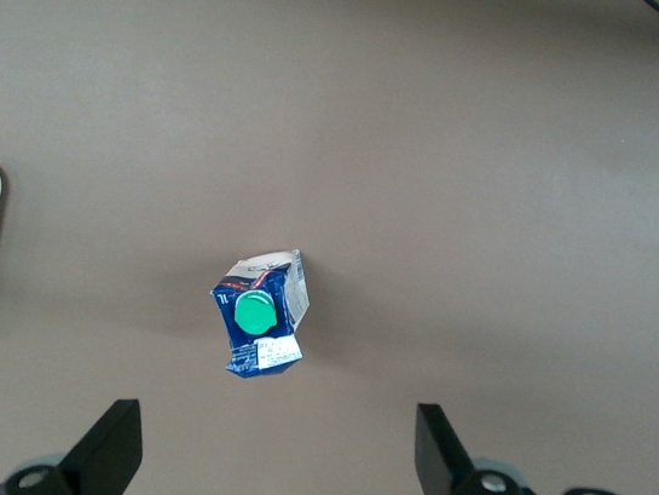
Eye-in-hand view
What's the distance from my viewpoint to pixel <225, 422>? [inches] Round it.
23 in.
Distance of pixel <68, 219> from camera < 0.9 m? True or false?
true
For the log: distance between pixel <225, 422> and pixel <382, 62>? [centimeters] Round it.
Looks like 48 cm.
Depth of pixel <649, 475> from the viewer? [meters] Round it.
Approximately 0.60 m.
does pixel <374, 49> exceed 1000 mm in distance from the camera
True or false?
false
